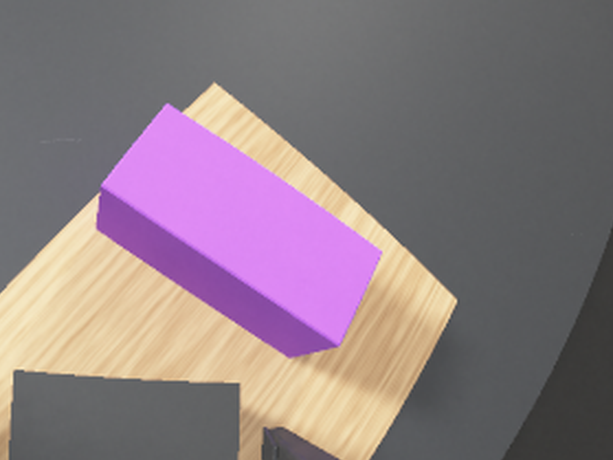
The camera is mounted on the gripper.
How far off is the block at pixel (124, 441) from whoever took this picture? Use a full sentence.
The estimated depth of the block at pixel (124, 441) from the camera is 16.6 centimeters.
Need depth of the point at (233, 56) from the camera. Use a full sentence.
The picture puts the point at (233, 56) at a depth of 33.0 centimeters.
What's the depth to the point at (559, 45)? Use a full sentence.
The z-distance from the camera to the point at (559, 45) is 54.6 centimeters.
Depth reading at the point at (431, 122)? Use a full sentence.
In camera coordinates, the point at (431, 122) has a depth of 38.8 centimeters.
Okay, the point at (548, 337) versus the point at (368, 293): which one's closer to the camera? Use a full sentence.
In the comparison between the point at (548, 337) and the point at (368, 293), the closer to the camera is the point at (368, 293).
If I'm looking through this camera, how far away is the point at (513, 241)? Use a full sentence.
The picture puts the point at (513, 241) at a depth of 38.7 centimeters.
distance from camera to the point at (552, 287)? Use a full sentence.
Seen from the camera, the point at (552, 287) lies at a depth of 39.3 centimeters.
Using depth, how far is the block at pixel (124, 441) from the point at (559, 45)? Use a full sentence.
The vector from the block at pixel (124, 441) to the point at (559, 45) has a length of 61.4 centimeters.
